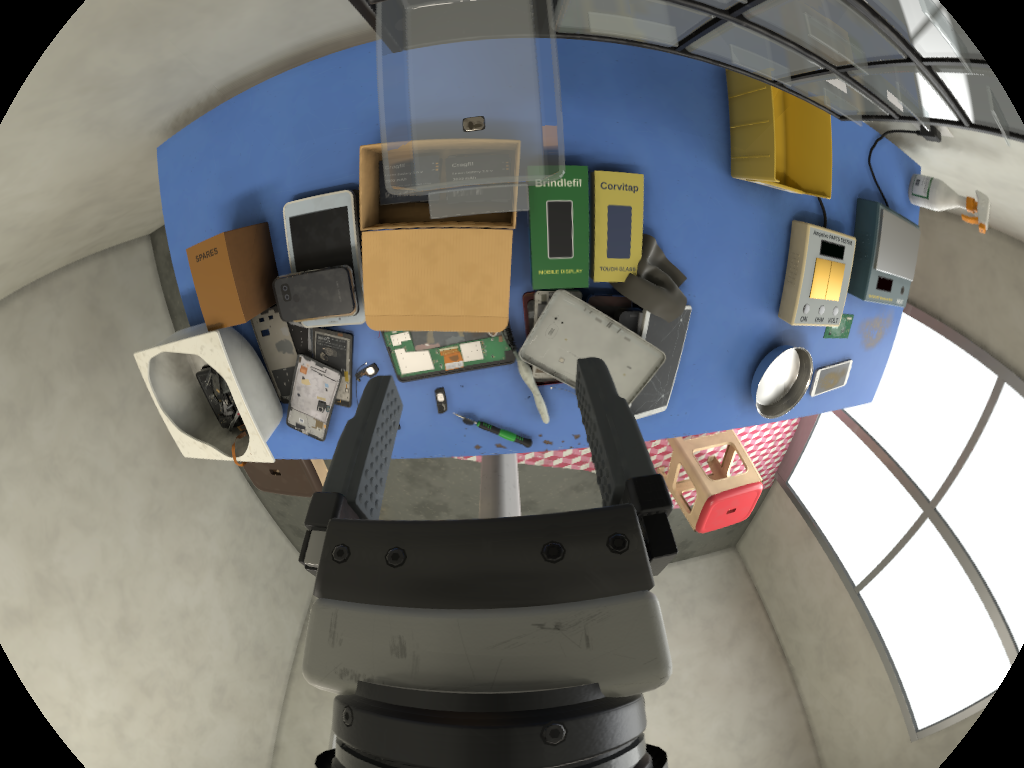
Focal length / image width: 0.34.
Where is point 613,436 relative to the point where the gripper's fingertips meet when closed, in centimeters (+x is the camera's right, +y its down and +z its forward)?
(3.9, 1.5, -3.5)

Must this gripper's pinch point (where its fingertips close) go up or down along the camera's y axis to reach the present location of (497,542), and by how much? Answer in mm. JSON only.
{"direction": "down", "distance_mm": 32}

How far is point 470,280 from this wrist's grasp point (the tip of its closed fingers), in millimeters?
265

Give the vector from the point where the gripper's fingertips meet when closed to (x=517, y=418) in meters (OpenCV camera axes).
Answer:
(0.019, 0.055, 0.418)

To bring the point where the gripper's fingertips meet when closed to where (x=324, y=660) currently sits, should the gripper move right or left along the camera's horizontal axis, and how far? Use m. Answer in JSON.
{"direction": "left", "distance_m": 0.024}

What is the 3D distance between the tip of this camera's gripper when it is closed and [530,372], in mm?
361

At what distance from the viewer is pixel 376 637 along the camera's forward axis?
0.156 ft

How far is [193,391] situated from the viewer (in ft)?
1.556

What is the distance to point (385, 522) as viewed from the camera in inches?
2.66

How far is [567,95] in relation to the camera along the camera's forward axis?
314 millimetres

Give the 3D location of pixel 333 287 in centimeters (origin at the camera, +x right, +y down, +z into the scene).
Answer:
(-21.5, -11.6, 36.8)

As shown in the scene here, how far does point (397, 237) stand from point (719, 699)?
9.015ft

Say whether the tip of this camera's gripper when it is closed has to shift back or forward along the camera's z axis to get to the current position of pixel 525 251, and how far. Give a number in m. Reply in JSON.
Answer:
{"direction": "forward", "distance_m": 0.288}

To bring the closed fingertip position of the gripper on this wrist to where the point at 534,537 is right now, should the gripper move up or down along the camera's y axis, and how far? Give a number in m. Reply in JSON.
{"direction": "down", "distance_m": 0.031}

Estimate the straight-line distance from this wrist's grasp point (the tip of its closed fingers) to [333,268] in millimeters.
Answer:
332

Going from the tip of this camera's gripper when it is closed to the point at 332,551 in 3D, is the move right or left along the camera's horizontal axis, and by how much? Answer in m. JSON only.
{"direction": "left", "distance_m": 0.028}

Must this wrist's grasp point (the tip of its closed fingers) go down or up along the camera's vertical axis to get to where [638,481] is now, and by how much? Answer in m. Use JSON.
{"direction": "down", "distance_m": 0.025}

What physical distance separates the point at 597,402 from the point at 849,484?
2145 millimetres

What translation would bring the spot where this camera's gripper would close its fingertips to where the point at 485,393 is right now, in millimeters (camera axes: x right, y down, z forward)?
(-30, 15, 393)

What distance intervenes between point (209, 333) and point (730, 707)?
287.9 centimetres
